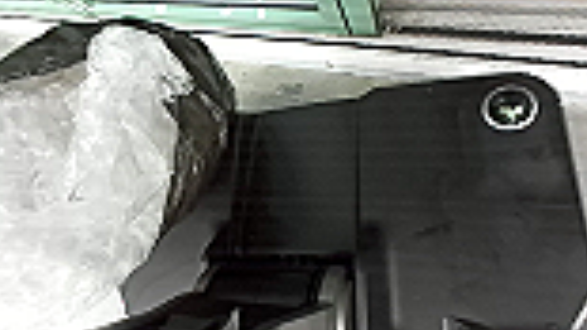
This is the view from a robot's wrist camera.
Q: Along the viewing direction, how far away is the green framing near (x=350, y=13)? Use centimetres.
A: 72.3 centimetres
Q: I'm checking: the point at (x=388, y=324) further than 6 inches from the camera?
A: yep
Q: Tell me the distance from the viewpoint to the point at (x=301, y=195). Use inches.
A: 18.2 inches
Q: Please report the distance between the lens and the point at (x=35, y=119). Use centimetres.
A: 30.6 centimetres
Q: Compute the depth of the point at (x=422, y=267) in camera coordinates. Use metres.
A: 0.378 metres
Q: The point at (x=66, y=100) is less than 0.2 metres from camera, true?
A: nope
